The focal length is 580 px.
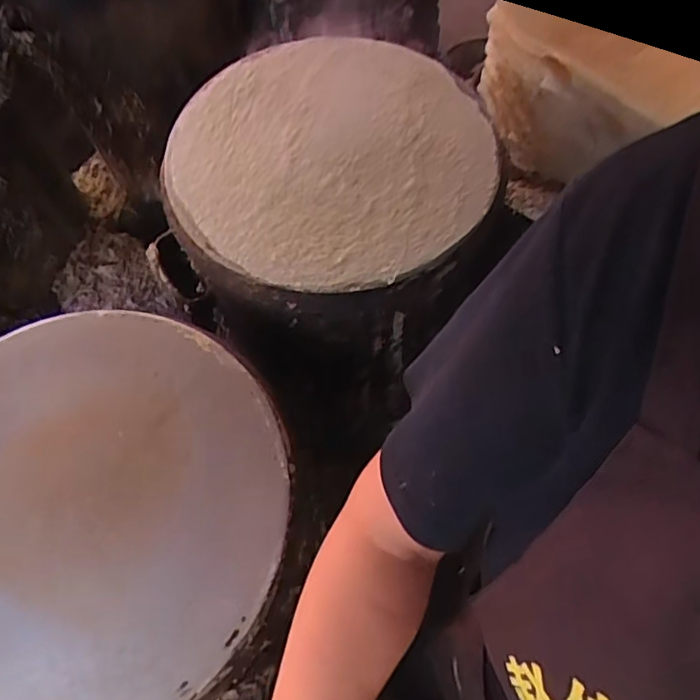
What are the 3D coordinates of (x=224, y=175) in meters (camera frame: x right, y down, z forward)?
(-0.136, -0.190, 0.633)

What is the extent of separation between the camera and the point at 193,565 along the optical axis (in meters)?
0.493

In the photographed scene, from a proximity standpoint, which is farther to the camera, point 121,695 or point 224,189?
point 224,189

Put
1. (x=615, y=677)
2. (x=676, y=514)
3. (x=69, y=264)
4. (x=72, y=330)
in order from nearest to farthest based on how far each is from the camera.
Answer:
(x=676, y=514) → (x=615, y=677) → (x=72, y=330) → (x=69, y=264)

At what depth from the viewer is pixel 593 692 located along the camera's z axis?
10.25 inches

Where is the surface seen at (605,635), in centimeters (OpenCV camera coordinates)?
(11.1, 12.4, 25.3)

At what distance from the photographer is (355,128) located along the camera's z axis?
0.655 m

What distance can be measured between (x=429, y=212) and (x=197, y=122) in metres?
0.301

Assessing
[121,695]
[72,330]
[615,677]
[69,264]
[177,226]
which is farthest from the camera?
[69,264]

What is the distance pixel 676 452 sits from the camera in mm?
219

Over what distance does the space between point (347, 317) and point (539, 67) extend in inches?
16.61

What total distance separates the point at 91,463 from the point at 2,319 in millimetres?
707

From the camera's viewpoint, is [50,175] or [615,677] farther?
[50,175]

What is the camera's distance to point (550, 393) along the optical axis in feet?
0.864

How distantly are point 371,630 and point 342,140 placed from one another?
19.49 inches

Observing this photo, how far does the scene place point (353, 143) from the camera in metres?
0.641

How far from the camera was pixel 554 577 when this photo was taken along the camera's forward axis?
272mm

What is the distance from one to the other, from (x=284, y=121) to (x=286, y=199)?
0.113 metres

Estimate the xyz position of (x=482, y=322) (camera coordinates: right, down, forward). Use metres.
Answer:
(0.072, -0.015, 0.315)

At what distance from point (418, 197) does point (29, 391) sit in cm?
43.6

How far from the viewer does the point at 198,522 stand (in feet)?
1.676

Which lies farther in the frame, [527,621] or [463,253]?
[463,253]

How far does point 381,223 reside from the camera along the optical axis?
613mm
